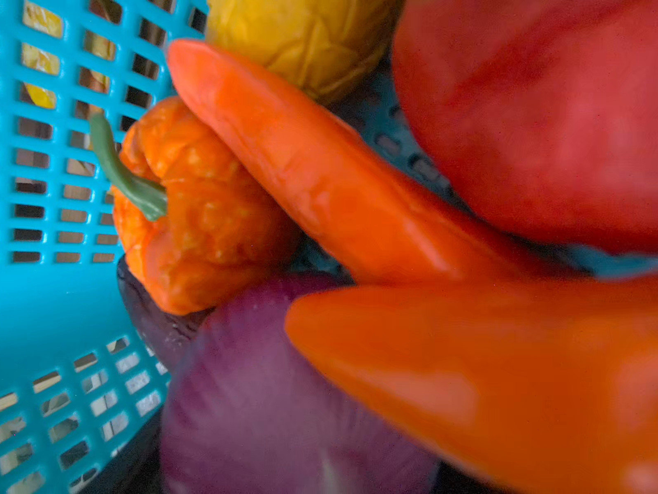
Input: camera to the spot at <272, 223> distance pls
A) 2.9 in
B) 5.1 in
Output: A)
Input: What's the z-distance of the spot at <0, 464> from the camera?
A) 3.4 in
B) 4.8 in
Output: A)
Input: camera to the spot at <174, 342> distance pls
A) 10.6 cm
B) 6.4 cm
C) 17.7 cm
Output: A)
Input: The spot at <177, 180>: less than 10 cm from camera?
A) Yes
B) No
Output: A)
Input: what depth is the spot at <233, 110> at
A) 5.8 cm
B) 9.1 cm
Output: A)
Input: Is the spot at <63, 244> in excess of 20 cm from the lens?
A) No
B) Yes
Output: A)
